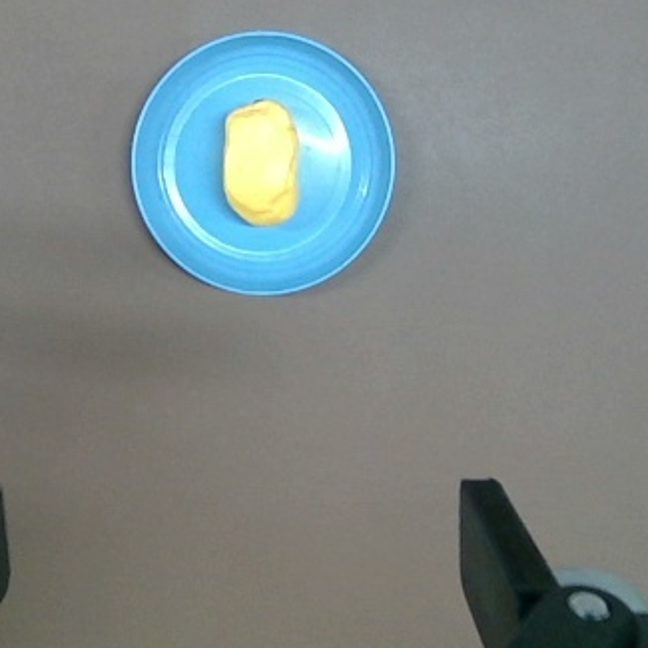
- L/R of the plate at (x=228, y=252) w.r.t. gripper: left
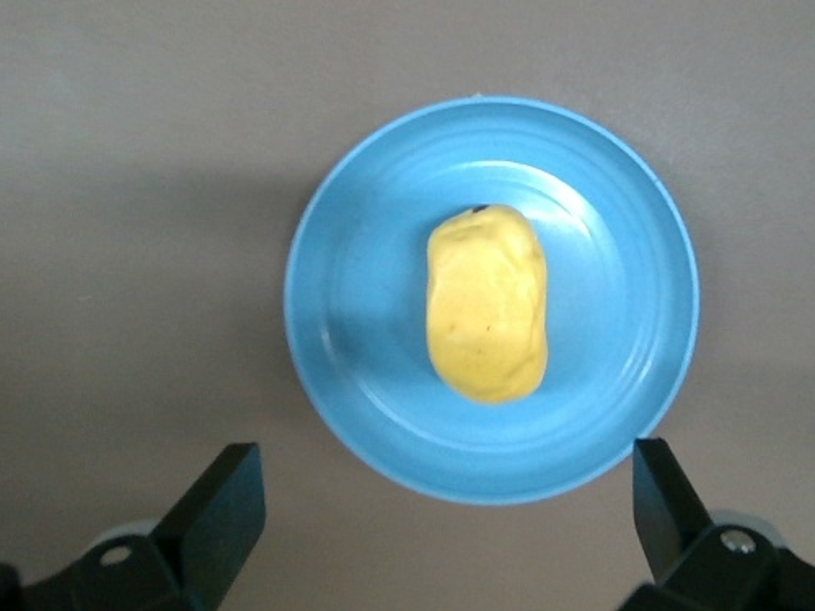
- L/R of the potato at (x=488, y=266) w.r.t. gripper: right
